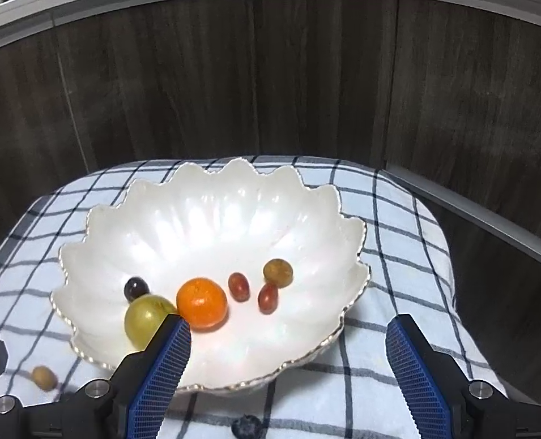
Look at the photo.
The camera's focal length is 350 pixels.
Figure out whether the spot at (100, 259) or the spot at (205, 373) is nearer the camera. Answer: The spot at (205, 373).
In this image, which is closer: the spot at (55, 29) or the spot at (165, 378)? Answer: The spot at (165, 378).
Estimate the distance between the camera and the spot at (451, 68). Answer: Roughly 436 mm.
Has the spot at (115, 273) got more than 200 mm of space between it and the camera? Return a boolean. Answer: True
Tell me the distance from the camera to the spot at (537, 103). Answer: Roughly 351 mm.
